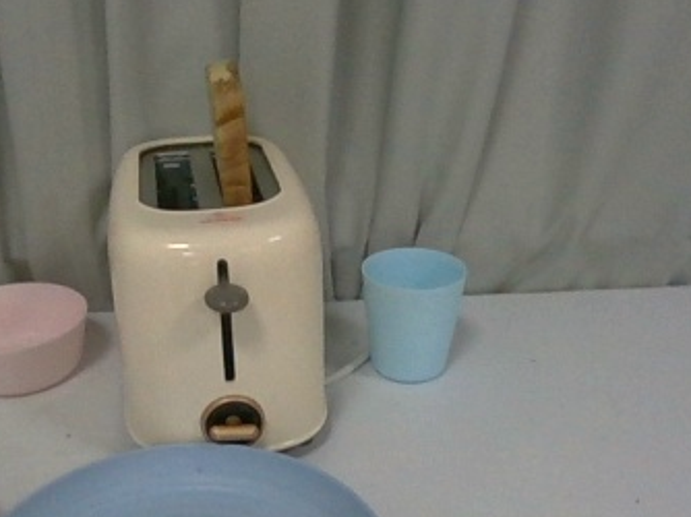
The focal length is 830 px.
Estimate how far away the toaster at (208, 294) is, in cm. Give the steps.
Physical size ≈ 12.3 cm
Opposite edges: (114, 298), (321, 290)
Size in the image = √((321 − 114)² + (298 − 290)²) = 207 px
Depth = focal length × physical size ÷ size in the image = 830 × 12.3 ÷ 207 = 49.3 cm
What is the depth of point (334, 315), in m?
0.717
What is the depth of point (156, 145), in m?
0.613
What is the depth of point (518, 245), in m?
0.708
